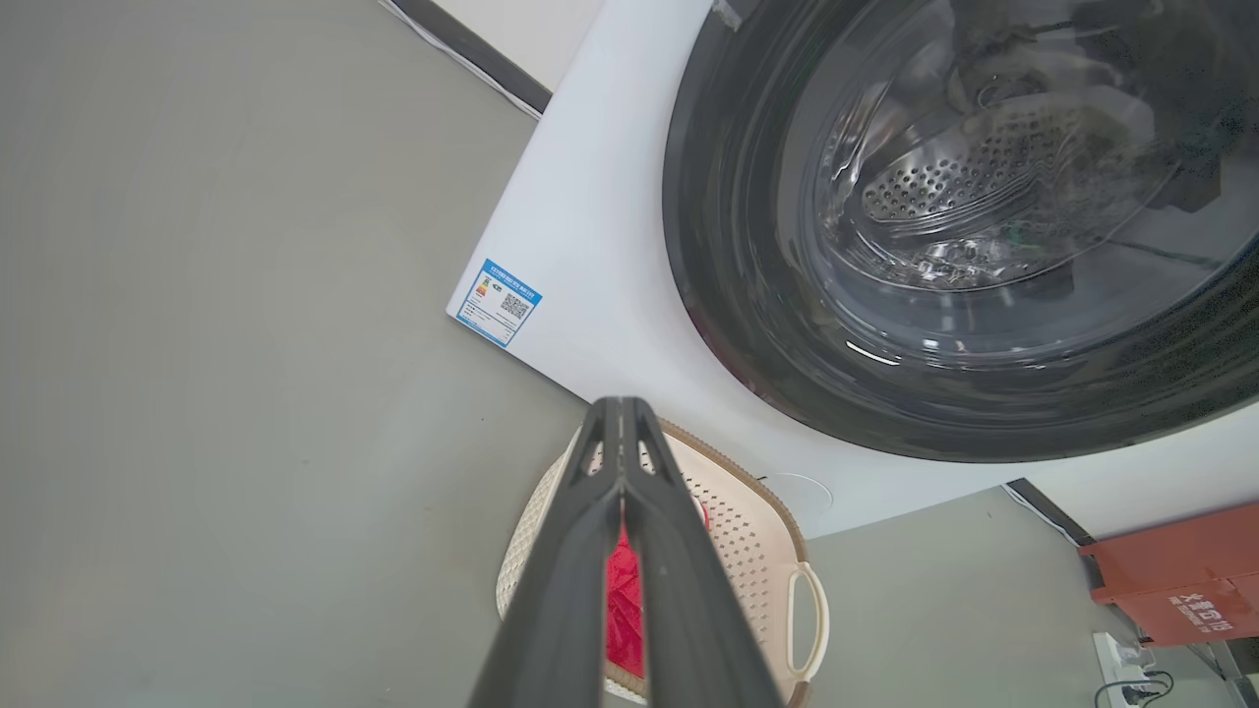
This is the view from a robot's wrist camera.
distance from camera to the basket near (753, 532) - 53.2 centimeters
true distance the basket near (753, 532) to the blue-edged label near (500, 301) - 37.7 centimeters
estimated width of the blue-edged label near (500, 301) - 6.6 centimeters
the blue-edged label near (500, 301) distance to camera - 52.5 centimeters
